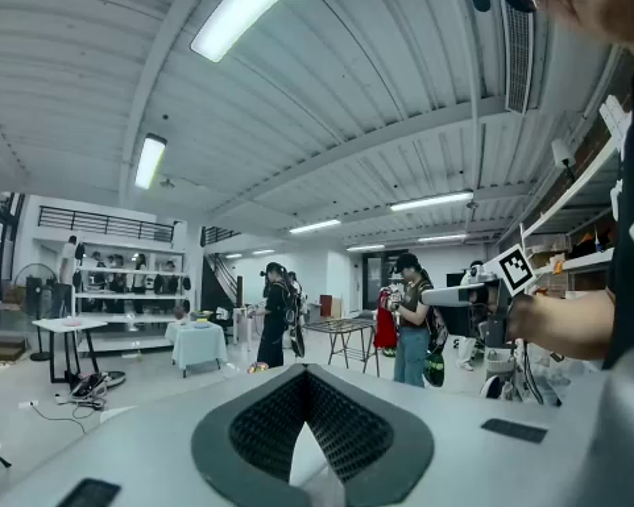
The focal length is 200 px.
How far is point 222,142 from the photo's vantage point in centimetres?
205.3

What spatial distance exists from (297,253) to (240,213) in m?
2.15

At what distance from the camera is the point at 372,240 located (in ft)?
18.36

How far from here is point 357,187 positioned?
3.29 metres

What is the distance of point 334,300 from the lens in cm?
554.5

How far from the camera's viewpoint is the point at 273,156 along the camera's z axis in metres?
2.42

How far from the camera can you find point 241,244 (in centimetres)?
587.2

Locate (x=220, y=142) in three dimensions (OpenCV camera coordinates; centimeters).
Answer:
(-111.2, -133.3, 205.2)

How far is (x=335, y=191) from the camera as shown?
3.45 metres

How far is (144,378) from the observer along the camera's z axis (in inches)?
69.35

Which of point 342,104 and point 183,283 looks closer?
point 342,104

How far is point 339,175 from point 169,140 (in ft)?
7.64

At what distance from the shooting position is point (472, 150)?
2055 millimetres

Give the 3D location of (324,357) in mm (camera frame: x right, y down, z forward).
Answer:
(164, 1891, 3347)

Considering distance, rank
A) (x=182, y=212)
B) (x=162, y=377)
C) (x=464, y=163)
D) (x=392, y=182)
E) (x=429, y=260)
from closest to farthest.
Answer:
(x=162, y=377) → (x=464, y=163) → (x=392, y=182) → (x=182, y=212) → (x=429, y=260)

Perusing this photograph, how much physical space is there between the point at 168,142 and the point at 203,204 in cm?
206.3

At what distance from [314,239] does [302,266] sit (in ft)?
2.87

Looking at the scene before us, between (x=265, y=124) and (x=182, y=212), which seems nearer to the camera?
(x=265, y=124)

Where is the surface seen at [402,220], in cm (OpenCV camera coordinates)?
(214.4, -83.6, 481.5)

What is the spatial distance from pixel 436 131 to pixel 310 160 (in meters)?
1.50

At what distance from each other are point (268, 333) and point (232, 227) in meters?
3.34

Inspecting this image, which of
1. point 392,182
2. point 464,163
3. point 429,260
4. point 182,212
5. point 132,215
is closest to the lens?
point 464,163

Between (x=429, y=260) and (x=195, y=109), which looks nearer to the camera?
(x=195, y=109)
